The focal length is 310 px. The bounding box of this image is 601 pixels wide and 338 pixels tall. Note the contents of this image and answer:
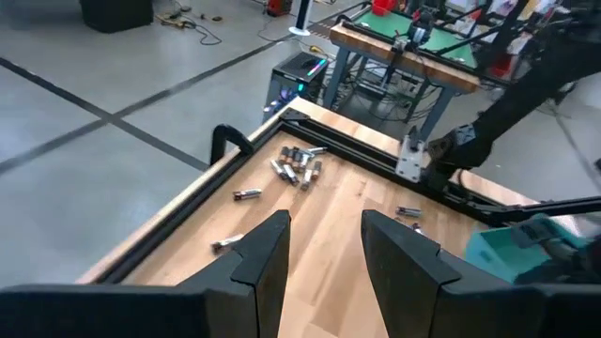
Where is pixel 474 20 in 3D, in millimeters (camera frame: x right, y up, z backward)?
(1383, 1216, -2417)

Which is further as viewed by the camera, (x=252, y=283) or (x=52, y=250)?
(x=52, y=250)

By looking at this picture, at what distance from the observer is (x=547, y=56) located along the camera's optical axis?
0.418m

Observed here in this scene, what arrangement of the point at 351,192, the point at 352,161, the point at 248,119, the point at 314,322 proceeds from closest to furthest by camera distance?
1. the point at 314,322
2. the point at 351,192
3. the point at 352,161
4. the point at 248,119

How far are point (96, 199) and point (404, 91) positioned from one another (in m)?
2.560

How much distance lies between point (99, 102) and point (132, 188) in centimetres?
87.2

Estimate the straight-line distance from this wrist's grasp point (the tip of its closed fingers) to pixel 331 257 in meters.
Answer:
0.397

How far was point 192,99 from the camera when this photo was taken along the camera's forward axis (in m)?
2.341

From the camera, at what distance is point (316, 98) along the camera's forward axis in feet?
6.730

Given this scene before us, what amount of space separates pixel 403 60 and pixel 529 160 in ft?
6.940

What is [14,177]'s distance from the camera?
145.5cm

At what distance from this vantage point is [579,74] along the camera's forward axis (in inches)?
15.85

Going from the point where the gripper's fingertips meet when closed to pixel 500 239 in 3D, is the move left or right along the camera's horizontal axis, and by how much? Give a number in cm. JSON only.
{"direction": "right", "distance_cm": 31.4}

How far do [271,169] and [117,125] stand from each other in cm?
173.4

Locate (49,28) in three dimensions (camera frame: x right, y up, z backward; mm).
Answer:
(-2221, 1255, -2642)

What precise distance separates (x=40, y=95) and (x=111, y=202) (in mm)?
1102

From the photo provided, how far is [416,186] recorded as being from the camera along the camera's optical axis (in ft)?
2.175

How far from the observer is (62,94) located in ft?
6.611

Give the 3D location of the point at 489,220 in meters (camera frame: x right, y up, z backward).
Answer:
(0.393, -0.102, -0.634)

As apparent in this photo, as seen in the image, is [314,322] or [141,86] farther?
[141,86]

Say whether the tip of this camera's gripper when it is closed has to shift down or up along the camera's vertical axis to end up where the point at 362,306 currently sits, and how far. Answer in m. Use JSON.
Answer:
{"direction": "down", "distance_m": 0.175}

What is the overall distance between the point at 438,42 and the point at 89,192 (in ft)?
6.790

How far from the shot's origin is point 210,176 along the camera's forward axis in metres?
0.537

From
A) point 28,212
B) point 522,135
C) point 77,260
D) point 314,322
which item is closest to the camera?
point 314,322

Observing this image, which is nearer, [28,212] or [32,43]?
[28,212]

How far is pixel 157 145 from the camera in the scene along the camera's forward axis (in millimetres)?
1864

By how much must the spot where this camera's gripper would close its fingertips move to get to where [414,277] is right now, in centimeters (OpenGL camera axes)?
(1.5, -0.5, 4.1)
